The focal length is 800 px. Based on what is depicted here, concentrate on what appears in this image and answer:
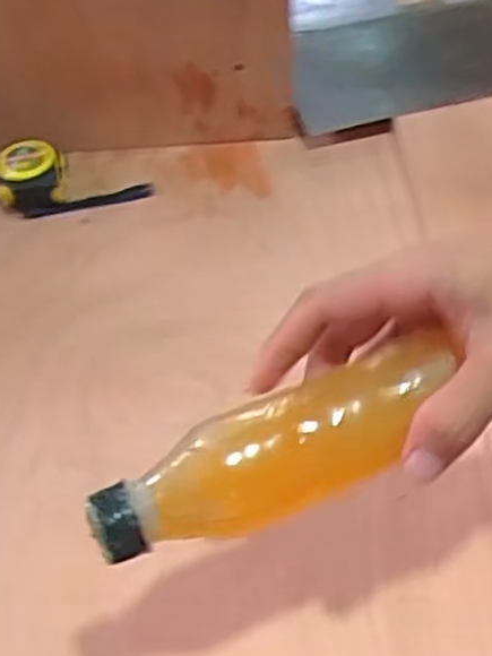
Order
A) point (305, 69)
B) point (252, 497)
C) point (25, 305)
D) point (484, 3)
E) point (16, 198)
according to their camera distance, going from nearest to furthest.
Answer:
point (252, 497)
point (25, 305)
point (16, 198)
point (305, 69)
point (484, 3)

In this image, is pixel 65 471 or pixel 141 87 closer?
pixel 65 471

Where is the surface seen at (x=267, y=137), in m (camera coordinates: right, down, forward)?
(0.021, -0.186, 0.796)

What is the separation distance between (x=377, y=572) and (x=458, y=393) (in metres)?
0.183

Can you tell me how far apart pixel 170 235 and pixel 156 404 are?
196 mm

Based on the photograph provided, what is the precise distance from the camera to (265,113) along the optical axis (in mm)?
784

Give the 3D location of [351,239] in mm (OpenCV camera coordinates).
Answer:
(90, -75, 692)

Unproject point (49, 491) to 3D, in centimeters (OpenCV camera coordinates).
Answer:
(-12.8, 10.6, 51.5)

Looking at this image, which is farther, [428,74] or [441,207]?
[428,74]

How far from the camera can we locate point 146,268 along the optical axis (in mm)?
674

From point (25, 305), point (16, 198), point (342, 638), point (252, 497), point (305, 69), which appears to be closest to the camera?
point (252, 497)

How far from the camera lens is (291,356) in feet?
1.160

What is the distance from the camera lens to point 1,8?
0.715 m

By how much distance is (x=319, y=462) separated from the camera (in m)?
0.327

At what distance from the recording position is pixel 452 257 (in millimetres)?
325

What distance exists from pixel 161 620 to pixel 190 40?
0.508 m

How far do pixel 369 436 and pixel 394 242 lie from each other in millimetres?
375

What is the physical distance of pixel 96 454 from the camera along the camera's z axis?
20.89 inches

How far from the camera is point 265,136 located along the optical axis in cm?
79.4

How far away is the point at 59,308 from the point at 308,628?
332 millimetres

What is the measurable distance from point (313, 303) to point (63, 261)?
1.305ft

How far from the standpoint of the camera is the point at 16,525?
50.2 centimetres

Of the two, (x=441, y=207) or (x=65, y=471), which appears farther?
(x=441, y=207)
